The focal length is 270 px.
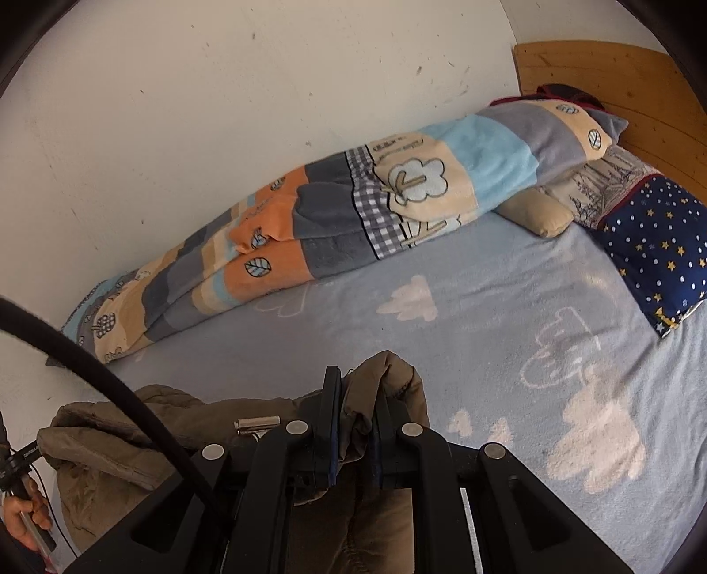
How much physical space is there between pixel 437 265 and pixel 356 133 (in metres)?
0.585

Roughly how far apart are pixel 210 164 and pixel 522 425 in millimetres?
1022

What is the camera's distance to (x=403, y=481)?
63 millimetres

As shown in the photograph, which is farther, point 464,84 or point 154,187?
point 154,187

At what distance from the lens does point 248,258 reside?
1.616 ft

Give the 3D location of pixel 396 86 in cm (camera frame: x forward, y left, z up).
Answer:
(64.1, -14.8, 67.8)

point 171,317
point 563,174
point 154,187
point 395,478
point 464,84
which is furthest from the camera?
point 154,187

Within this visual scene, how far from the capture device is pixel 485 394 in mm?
246

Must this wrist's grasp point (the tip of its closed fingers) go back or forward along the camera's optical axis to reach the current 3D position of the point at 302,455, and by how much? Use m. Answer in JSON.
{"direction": "back", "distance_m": 0.060}

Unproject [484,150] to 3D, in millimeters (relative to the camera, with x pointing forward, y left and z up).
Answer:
(345, -216, 244)

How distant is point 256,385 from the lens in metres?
0.380

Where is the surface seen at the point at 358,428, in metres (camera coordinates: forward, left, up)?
(0.091, -0.003, -0.046)

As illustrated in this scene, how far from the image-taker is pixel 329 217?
0.454 m

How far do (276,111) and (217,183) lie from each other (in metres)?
0.318

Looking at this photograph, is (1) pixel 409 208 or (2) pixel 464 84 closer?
(1) pixel 409 208

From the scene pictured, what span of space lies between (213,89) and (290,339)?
32.38 inches

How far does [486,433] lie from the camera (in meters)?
0.215

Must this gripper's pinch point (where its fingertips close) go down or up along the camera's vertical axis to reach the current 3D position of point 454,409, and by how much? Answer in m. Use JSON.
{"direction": "down", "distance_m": 0.074}

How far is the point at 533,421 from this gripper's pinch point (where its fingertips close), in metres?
0.206

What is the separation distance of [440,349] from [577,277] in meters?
0.244

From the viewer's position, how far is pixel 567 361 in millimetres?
222

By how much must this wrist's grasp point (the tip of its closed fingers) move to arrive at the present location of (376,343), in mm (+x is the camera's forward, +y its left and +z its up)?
(234, -36, -19)

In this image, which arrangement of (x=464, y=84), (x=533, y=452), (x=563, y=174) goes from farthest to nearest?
(x=464, y=84) > (x=563, y=174) > (x=533, y=452)

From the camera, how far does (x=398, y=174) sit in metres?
0.412

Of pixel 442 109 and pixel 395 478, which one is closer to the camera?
pixel 395 478

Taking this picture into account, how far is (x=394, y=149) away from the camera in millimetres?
502

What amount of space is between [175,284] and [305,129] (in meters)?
0.598
